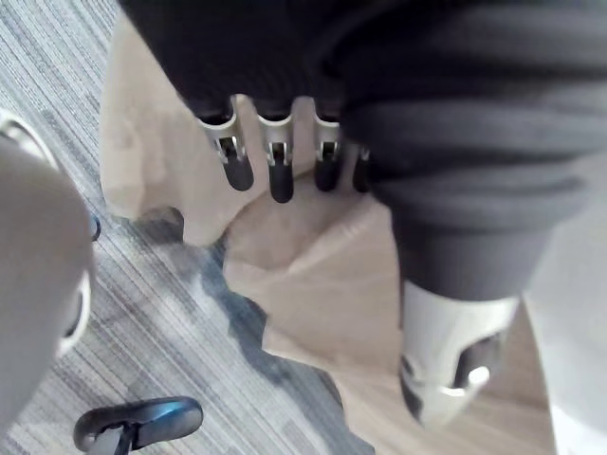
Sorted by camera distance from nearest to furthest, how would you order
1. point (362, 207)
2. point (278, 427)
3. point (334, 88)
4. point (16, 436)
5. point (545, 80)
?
point (545, 80) → point (334, 88) → point (362, 207) → point (16, 436) → point (278, 427)

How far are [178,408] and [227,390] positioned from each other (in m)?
0.09

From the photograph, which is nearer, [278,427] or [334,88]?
[334,88]

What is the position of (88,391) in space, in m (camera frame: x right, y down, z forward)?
(-0.390, 0.272, 0.500)

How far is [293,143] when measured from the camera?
149mm

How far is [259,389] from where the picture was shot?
2.054ft

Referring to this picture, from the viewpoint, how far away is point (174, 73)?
7.2cm

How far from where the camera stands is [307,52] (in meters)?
0.06

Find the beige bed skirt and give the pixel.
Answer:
(313, 284)

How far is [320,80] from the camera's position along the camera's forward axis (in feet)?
0.21

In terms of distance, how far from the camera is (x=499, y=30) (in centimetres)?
3.9

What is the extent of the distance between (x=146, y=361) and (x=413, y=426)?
1.612ft

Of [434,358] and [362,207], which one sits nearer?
[434,358]

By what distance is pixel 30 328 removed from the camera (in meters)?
0.11

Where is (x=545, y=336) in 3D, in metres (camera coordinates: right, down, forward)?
(0.082, 0.035, 0.101)

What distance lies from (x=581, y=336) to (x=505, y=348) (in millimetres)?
27

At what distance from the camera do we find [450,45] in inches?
1.62
